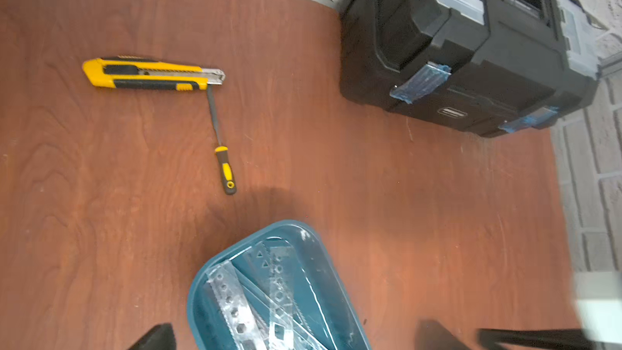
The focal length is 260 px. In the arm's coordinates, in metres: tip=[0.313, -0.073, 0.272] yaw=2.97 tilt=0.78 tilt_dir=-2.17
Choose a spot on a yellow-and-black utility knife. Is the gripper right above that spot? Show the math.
Yellow-and-black utility knife: at (154, 74)
Spot straight below the gripper: (221, 271)
Error right in the picture ≈ -0.097 m
Error up in the picture ≈ 0.226 m
Picture right, in the arm's axes = (cos(yaw), sin(yaw)) = (cos(2.97), sin(2.97)) = (-0.985, 0.171)
Picture up, in the arm's axes = (-sin(yaw), cos(yaw)) = (-0.171, -0.985)
Move = error right * picture right + error up * picture up = -0.097 * (-0.985, 0.171) + 0.226 * (-0.171, -0.985) = (0.057, -0.239) m
Goal = tip + move = (0.313, -0.073) + (0.057, -0.239) = (0.370, -0.312) m
Length of the move = sqrt(0.057^2 + (-0.239)^2) = 0.246 m
Lined up (within 0.02 m)? 0.246 >= 0.02, so no
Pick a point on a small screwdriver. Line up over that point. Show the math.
Small screwdriver: at (223, 158)
Spot straight below the gripper: (221, 271)
Error right in the picture ≈ -0.006 m
Error up in the picture ≈ 0.136 m
Picture right, in the arm's axes = (cos(yaw), sin(yaw)) = (cos(2.97), sin(2.97)) = (-0.985, 0.171)
Picture up, in the arm's axes = (-sin(yaw), cos(yaw)) = (-0.171, -0.985)
Move = error right * picture right + error up * picture up = -0.006 * (-0.985, 0.171) + 0.136 * (-0.171, -0.985) = (-0.017, -0.135) m
Goal = tip + move = (0.313, -0.073) + (-0.017, -0.135) = (0.296, -0.208) m
Length of the move = sqrt((-0.017)^2 + (-0.135)^2) = 0.136 m
Lined up before the move (within 0.02 m)? 0.136 >= 0.02, so no
